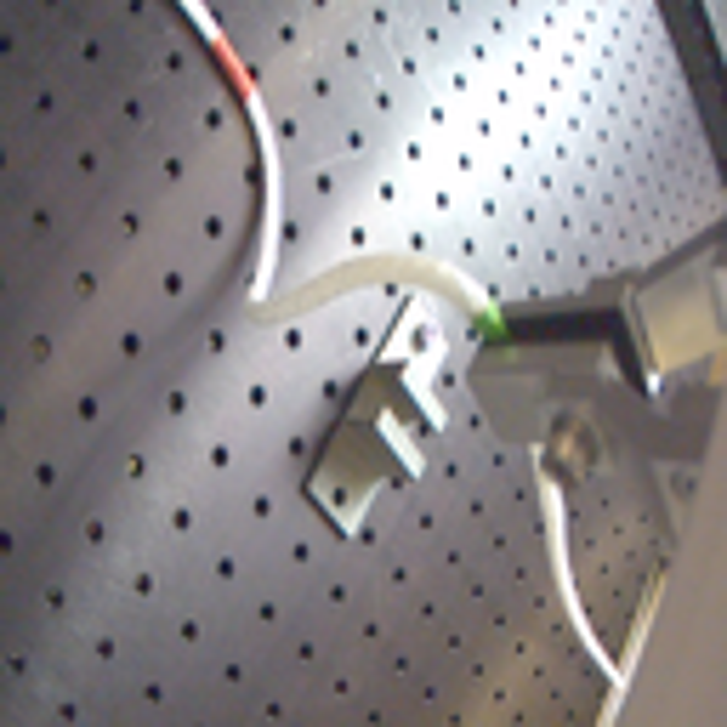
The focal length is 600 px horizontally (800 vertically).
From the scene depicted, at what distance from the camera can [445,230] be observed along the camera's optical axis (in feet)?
0.970

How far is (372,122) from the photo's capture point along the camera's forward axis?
271mm

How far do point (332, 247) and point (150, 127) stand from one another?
0.286 ft

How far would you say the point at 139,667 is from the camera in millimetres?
208

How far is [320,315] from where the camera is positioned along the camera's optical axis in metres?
0.255

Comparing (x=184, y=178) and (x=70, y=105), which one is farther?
(x=184, y=178)

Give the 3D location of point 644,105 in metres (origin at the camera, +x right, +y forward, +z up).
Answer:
(0.216, 0.418, 0.155)

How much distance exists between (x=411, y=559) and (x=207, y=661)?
0.345ft

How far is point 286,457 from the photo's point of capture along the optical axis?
24.5 cm

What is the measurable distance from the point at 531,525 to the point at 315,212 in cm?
18.2

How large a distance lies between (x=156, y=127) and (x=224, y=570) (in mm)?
138

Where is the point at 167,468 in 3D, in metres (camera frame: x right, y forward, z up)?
(-0.076, 0.217, -0.029)

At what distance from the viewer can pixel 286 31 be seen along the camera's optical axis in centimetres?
25.3

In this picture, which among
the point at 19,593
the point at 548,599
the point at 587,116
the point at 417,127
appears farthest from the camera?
the point at 587,116

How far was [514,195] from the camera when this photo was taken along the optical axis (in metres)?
0.325

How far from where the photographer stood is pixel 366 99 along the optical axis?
0.269 metres

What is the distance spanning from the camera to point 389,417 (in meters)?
0.240

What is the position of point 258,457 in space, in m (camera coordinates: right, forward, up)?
(-0.045, 0.238, -0.027)

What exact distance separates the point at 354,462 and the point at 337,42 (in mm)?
144

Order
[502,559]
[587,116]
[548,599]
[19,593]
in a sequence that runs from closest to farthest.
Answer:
[19,593], [502,559], [548,599], [587,116]

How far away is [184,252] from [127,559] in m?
0.090

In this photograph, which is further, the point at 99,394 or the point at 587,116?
the point at 587,116

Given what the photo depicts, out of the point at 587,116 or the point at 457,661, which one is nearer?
the point at 457,661
